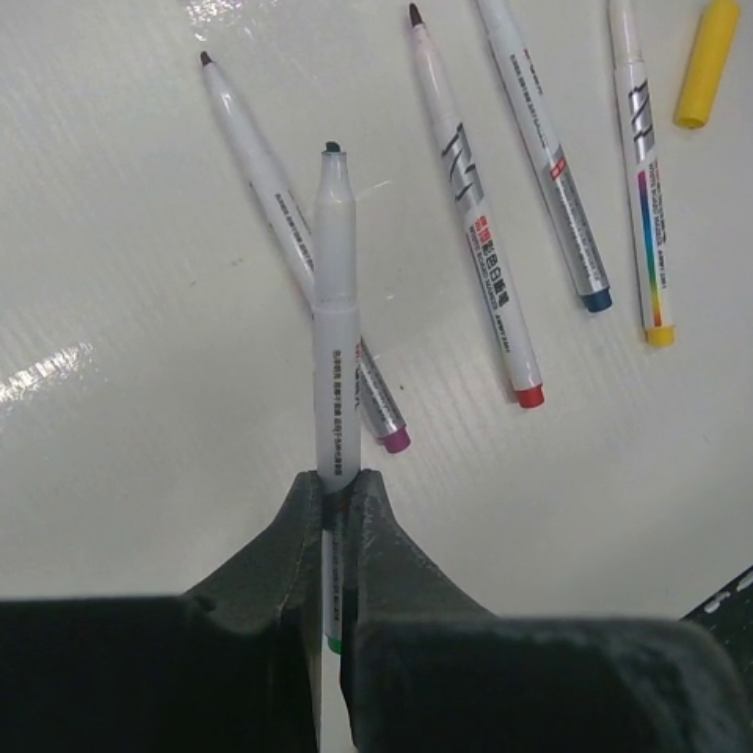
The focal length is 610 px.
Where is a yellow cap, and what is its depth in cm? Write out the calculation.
Position in the image: (708, 63)
Edge pixels: (688, 57), (724, 69)
Size in the image = sqrt((724 - 688)^2 + (69 - 57)^2) = 38 px
Real size: about 1.3 cm
Distance from the camera = focal length * real size / size in the image = 610 * 1.3 / 38 = 20.9 cm
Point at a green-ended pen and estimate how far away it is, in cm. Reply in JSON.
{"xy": [333, 314], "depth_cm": 11.9}
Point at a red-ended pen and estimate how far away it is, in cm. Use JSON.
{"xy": [469, 220], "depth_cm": 19.8}
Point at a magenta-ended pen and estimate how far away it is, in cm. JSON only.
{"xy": [283, 220], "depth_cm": 18.5}
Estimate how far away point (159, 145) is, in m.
0.173
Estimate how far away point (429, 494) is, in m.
0.214
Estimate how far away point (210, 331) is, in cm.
18.4
